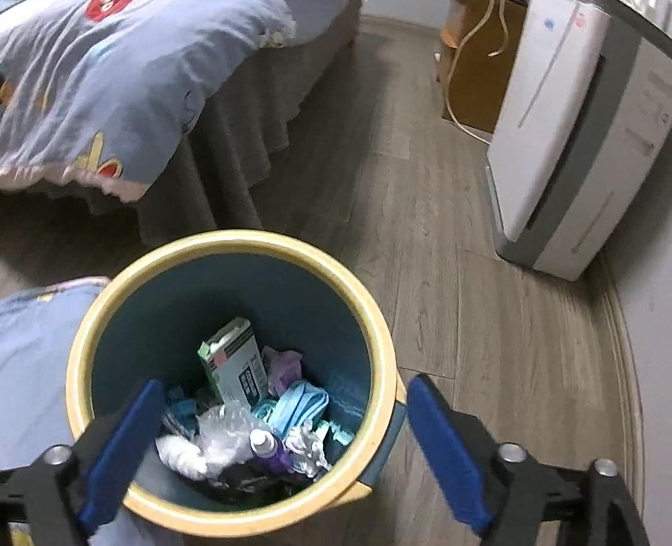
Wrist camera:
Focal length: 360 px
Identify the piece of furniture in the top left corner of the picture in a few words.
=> A bed with bedding
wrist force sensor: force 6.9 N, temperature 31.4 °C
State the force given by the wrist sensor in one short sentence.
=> The wrist sensor gives a force of 6.9 N.
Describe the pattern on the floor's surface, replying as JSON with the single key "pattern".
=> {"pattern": "wood grain"}
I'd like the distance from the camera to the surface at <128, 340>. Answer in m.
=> 0.298 m
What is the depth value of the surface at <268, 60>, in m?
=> 0.511 m
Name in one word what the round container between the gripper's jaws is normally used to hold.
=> Trash
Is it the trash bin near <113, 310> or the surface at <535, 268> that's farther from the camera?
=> the surface at <535, 268>
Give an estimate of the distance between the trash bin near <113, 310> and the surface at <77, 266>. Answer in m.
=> 0.466 m
